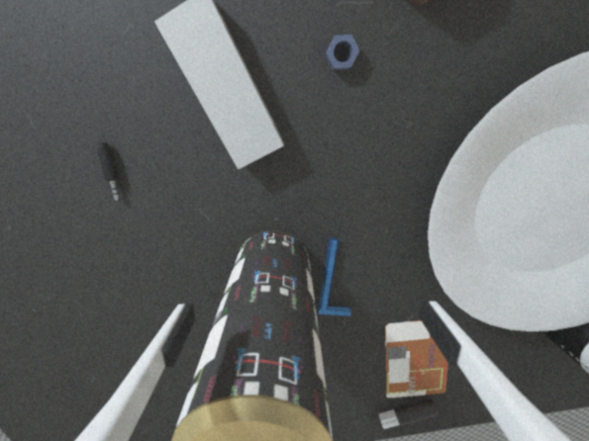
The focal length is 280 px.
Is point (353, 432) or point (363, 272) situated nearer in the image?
point (363, 272)

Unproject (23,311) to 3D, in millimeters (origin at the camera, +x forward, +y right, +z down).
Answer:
(227, -222, 75)

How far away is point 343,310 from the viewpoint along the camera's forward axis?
225 millimetres

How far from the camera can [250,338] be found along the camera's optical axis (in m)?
0.105

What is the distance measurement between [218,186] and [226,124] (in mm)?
46

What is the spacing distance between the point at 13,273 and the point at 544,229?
15.55 inches

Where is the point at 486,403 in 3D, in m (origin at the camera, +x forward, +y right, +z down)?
(0.066, 0.044, 0.042)

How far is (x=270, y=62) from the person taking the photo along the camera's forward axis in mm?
167

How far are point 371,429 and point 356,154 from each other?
0.271 meters

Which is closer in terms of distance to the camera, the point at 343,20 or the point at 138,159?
the point at 343,20

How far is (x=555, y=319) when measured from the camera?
21.4 cm

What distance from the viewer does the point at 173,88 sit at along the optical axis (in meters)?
0.171

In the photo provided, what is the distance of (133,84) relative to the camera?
0.556 ft

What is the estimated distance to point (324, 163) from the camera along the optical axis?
0.189 meters

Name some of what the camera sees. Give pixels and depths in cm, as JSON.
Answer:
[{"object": "block", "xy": [220, 78], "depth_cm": 15.4}, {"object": "hex key", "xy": [328, 283], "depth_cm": 21.5}, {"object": "card", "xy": [413, 361], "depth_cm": 25.1}, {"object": "can", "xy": [260, 364], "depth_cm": 9.4}, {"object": "nut", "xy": [348, 44], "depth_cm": 16.0}, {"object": "plate", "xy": [530, 205], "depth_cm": 19.7}]

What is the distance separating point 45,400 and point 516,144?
1.450 feet

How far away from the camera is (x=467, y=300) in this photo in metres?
0.206
